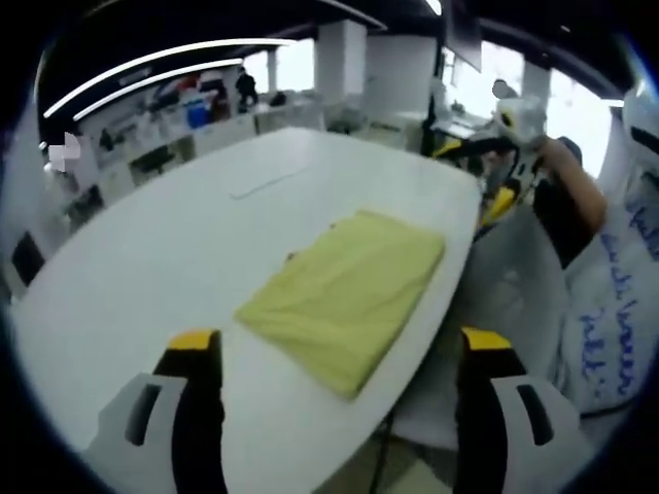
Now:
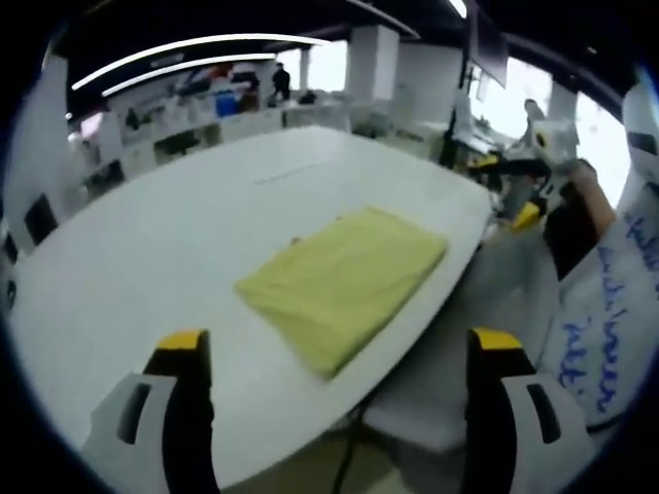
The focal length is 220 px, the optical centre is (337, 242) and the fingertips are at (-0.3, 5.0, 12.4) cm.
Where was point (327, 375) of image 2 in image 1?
[349, 395]
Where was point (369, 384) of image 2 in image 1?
[391, 400]
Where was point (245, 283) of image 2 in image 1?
[246, 310]
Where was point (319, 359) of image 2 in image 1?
[338, 381]
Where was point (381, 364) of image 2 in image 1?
[400, 377]
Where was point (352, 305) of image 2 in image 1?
[362, 320]
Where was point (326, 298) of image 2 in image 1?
[334, 316]
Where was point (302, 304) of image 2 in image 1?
[310, 325]
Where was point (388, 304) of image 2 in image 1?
[397, 314]
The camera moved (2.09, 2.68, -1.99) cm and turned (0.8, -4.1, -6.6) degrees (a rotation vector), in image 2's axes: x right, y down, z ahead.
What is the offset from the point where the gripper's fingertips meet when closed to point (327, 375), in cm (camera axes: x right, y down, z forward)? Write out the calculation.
In image 1: (349, 395)
Lens distortion: too large to triangulate
Depth ≈ 23.5 cm
Right of the camera ≈ -1.2 cm
Down from the camera ≈ 16.4 cm
Offset = (right, down, depth) − fingertips = (-1.2, 16.4, 23.5) − (-0.3, 5.0, 12.4) = (-0.9, 11.4, 11.1) cm
Would closing now pinch that exact spot? no
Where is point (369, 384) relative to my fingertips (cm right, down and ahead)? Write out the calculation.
In image 1: (391, 400)
Lens distortion: too large to triangulate
Depth ≈ 22.9 cm
Right of the camera ≈ 4.0 cm
Down from the camera ≈ 17.7 cm
Offset = (right, down, depth) − fingertips = (4.0, 17.7, 22.9) − (-0.3, 5.0, 12.4) = (4.3, 12.7, 10.5) cm
Would closing now pinch that exact spot? no
